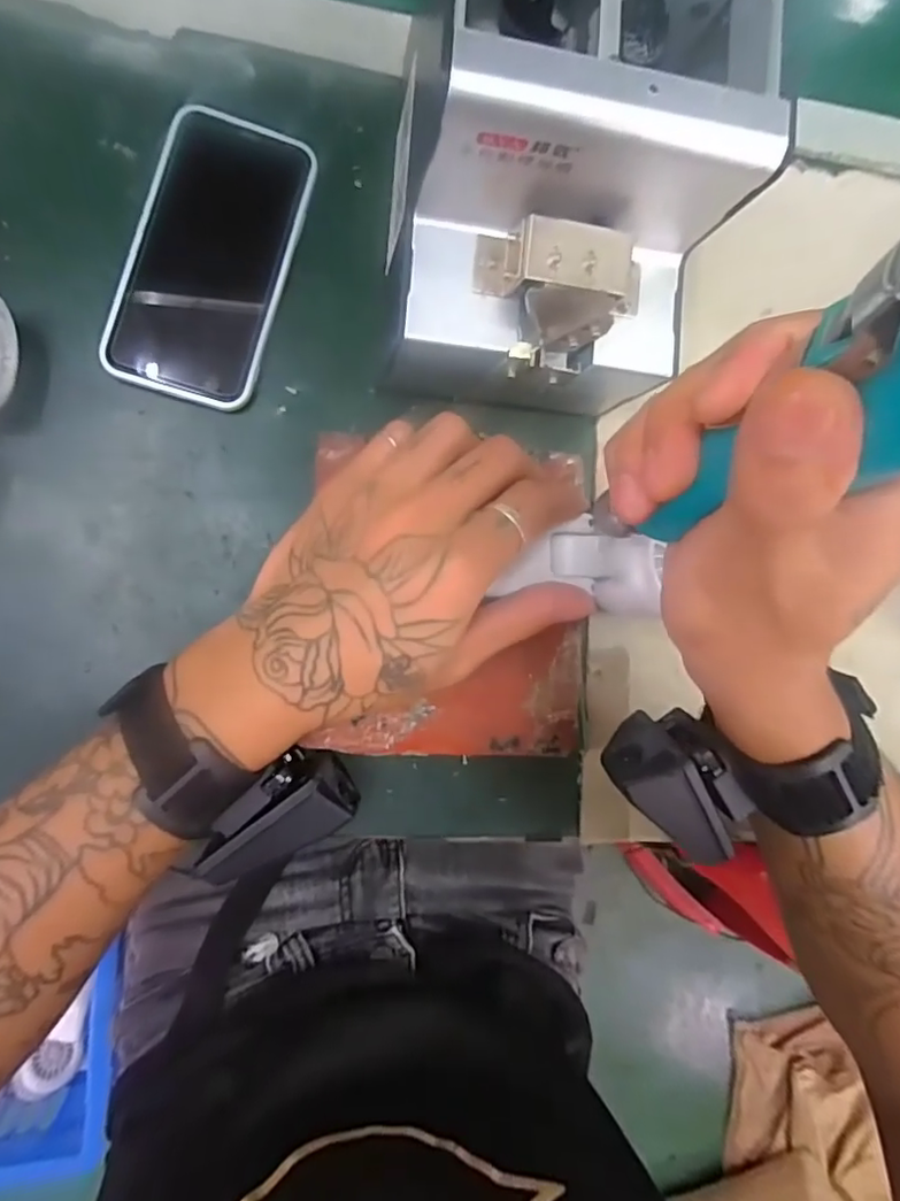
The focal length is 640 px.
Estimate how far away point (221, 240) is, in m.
0.319
